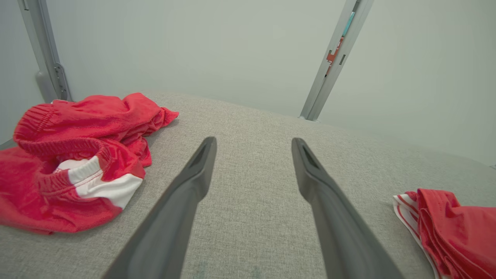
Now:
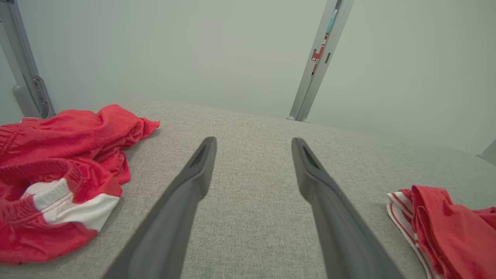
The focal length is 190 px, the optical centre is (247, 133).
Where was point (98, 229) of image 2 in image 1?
[123, 207]
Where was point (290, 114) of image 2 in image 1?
[301, 114]
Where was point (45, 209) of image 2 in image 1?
[78, 183]
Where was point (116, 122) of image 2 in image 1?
[141, 109]
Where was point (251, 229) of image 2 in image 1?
[265, 218]
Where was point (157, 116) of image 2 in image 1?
[175, 107]
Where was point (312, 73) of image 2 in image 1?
[325, 75]
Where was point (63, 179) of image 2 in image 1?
[95, 157]
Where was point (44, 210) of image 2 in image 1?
[77, 185]
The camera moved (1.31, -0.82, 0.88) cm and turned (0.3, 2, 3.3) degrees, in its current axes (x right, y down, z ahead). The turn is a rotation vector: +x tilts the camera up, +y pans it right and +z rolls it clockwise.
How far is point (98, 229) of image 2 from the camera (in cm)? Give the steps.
Match in image 1: (123, 207)
Lens distortion: too large to triangulate
Estimated depth ≈ 16.4 cm
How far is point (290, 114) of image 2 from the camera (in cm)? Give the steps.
Match in image 1: (301, 114)
Lens distortion: small
Corrected for the turn = (301, 114) rotated by (-0.3, -2, -3.3) degrees = (293, 112)
Parallax in x = 293 − 290 = 3 px, too small to triangulate
Estimated depth ≈ 75.9 cm
